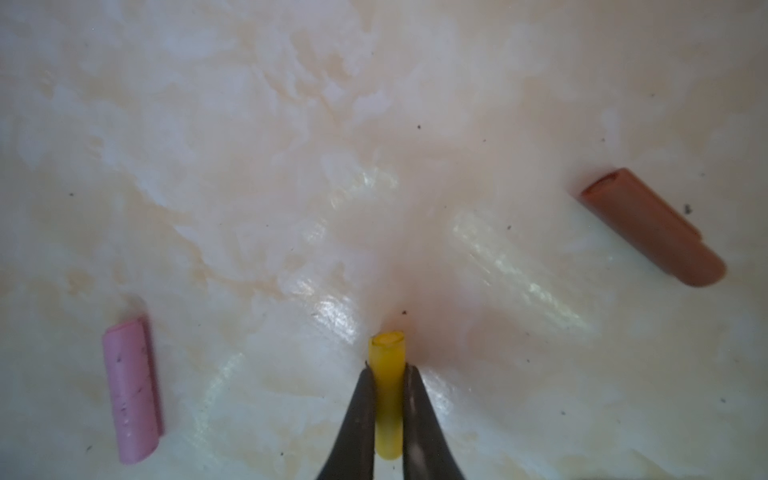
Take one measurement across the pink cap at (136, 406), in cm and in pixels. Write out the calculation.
Physical span ≈ 5.9 cm
Endpoints: (123, 321), (144, 459)
Apparent span = √((144 − 123)² + (459 − 321)²) = 140 px
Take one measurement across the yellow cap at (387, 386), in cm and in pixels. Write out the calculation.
Physical span ≈ 4.4 cm
Endpoints: (387, 332), (387, 459)
Apparent span = 459 − 332 = 127 px
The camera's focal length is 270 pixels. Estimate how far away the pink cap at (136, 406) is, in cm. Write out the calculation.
Depth = focal length × physical span / apparent span = 270 × 5.9 / 140 = 11.4 cm
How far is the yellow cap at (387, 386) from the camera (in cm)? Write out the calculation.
Depth = focal length × physical span / apparent span = 270 × 4.4 / 127 = 9.4 cm
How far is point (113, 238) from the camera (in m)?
0.113
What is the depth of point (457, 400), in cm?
10.3
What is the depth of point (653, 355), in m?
0.092
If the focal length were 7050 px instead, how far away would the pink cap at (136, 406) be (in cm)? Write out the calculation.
Depth = focal length × physical span / apparent span = 7050 × 5.9 / 140 = 297.1 cm
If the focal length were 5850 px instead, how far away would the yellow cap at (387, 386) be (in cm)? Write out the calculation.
Depth = focal length × physical span / apparent span = 5850 × 4.4 / 127 = 202.7 cm
